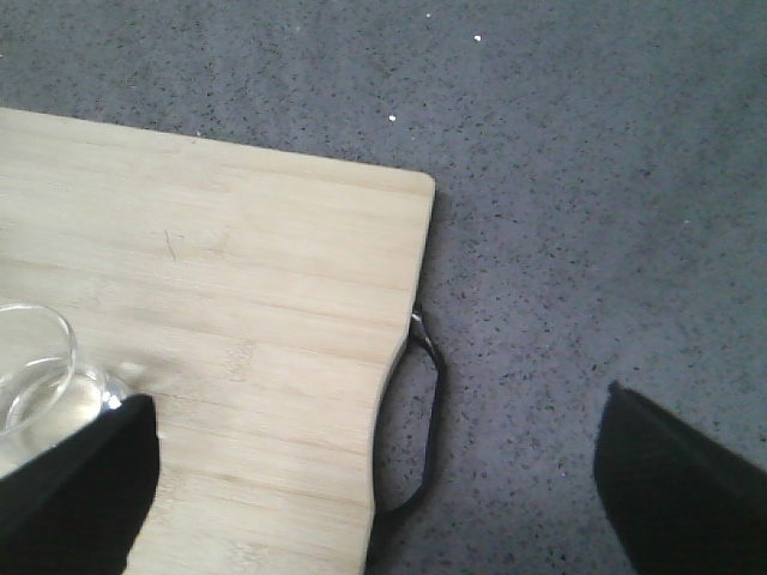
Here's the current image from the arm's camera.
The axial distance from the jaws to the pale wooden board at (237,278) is 166 mm.
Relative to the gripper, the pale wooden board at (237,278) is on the left.
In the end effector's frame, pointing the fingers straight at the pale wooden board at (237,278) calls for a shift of 70 mm to the left and 30 mm down.
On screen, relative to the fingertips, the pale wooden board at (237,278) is higher.
